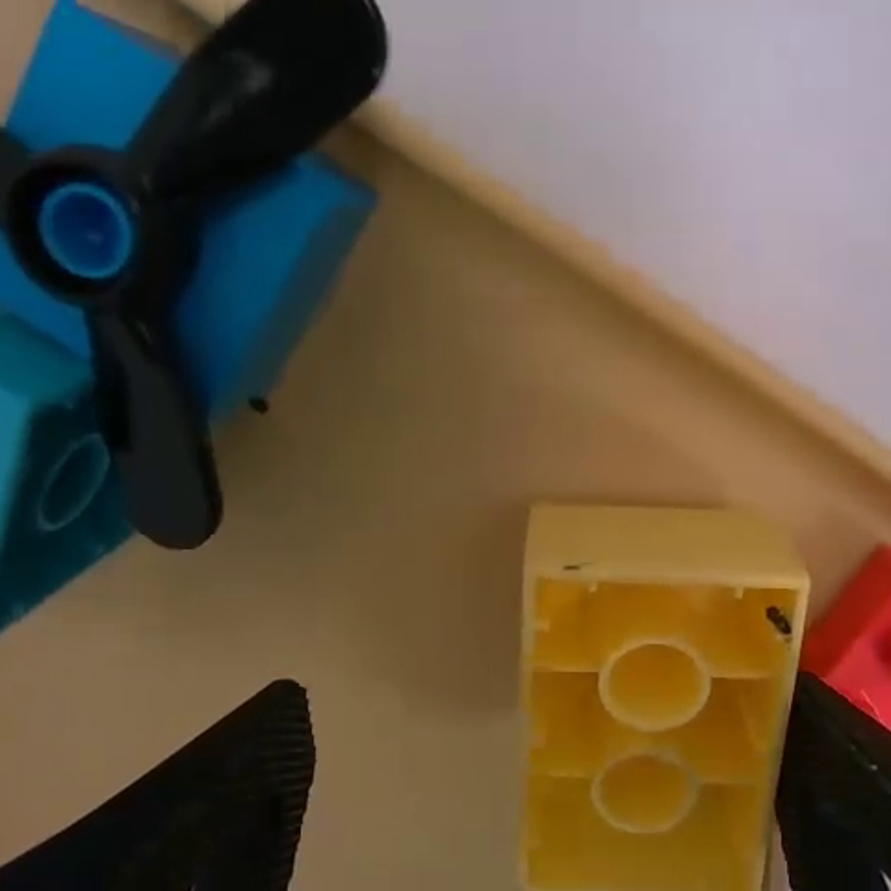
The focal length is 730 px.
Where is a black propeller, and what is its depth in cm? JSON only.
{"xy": [169, 336], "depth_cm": 7.9}
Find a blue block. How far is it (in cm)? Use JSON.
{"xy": [67, 84], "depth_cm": 7.3}
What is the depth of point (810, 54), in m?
0.088
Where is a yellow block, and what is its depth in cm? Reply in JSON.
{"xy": [650, 697], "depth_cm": 8.5}
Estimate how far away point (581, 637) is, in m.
0.084
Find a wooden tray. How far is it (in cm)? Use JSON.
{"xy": [422, 446], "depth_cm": 10.4}
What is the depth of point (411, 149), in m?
0.092
